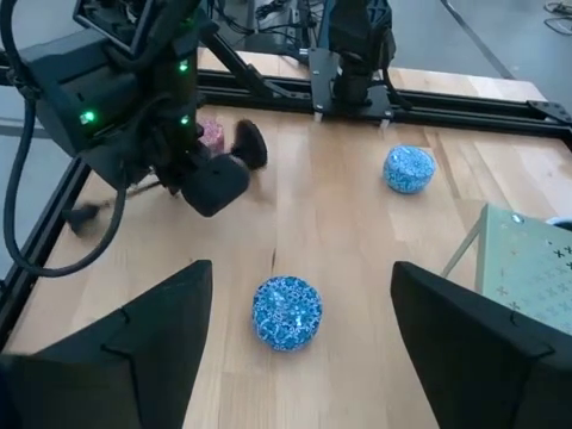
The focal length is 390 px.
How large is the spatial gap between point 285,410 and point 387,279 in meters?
0.175

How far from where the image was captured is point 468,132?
24.97 inches

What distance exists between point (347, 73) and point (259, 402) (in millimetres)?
458

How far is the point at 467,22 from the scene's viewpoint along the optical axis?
3319mm

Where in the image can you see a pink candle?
[210,134]

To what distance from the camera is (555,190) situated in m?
0.559

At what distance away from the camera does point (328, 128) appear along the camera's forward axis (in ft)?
1.950

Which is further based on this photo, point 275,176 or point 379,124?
point 379,124

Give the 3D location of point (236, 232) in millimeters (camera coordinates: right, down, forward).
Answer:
(-56, 21, 435)

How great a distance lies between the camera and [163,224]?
0.429 m

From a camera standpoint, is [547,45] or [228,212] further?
[547,45]

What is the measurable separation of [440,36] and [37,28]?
9.403 ft

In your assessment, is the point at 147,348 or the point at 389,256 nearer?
the point at 147,348

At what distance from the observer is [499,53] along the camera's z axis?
9.713 feet

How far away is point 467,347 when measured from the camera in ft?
0.242

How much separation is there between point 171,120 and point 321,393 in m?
0.262

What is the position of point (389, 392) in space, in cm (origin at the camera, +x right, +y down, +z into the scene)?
(8.9, 15.4, 33.9)

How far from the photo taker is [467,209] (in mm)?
512
